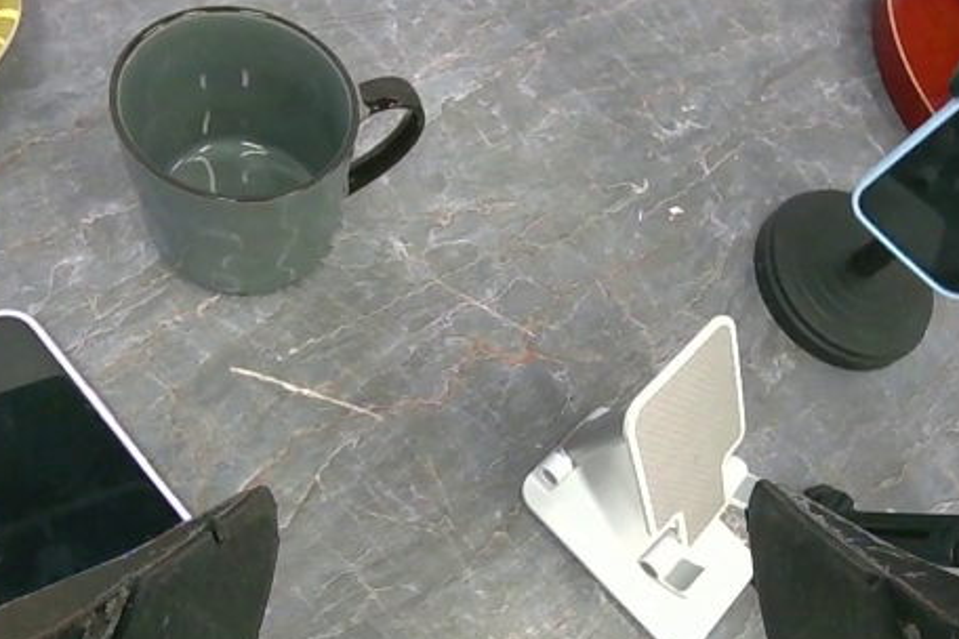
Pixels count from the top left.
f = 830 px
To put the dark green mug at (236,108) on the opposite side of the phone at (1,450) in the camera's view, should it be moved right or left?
left
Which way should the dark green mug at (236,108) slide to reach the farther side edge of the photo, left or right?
right
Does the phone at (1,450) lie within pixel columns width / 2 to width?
no
